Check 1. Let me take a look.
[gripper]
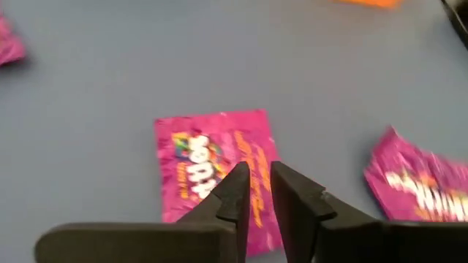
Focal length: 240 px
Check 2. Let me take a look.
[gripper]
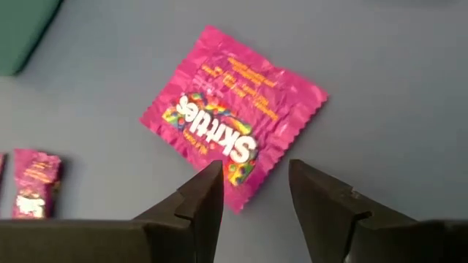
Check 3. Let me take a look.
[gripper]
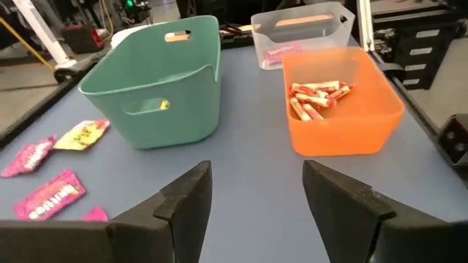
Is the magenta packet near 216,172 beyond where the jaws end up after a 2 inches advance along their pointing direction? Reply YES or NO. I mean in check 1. NO
